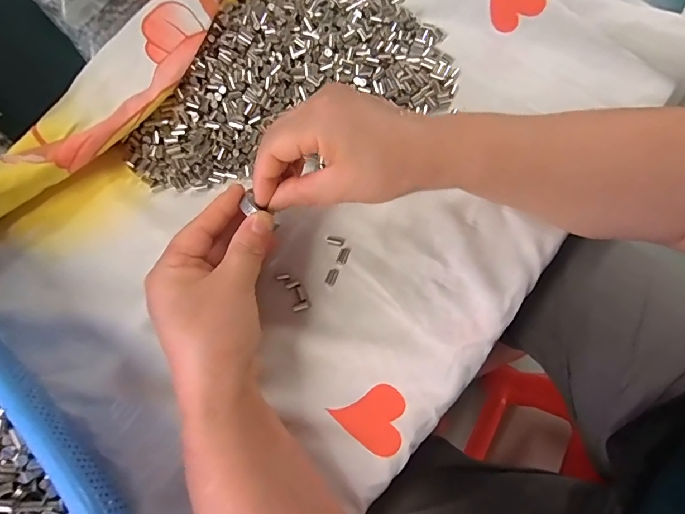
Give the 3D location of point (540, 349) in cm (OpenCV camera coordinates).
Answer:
(24.9, 11.7, 54.3)

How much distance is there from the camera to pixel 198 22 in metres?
0.336

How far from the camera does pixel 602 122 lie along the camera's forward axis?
10.59 inches

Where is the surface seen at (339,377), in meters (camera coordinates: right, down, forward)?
(-0.002, 0.080, 0.283)

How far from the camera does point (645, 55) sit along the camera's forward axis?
0.351 metres

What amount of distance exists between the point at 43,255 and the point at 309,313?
204 millimetres

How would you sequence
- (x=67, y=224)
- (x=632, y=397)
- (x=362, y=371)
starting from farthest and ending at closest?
(x=632, y=397) → (x=67, y=224) → (x=362, y=371)

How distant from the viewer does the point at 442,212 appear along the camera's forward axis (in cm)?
31.9

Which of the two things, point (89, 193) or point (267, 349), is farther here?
point (89, 193)

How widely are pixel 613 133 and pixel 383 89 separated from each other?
16.9 centimetres

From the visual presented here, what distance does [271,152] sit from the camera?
24.3 cm

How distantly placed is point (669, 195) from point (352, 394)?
23.4cm

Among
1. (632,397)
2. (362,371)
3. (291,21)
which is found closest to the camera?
(362,371)

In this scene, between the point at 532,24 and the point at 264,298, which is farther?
the point at 532,24

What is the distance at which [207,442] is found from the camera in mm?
217

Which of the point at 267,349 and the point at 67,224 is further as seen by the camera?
the point at 67,224

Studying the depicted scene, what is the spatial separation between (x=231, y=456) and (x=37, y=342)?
180 millimetres

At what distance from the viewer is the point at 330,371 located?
0.931ft

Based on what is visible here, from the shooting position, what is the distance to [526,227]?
12.38 inches

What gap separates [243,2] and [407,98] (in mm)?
172

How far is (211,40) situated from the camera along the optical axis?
360mm

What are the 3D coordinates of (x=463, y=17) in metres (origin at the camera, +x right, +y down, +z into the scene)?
(0.106, -0.209, 0.376)

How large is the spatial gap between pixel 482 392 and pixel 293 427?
2.575 feet
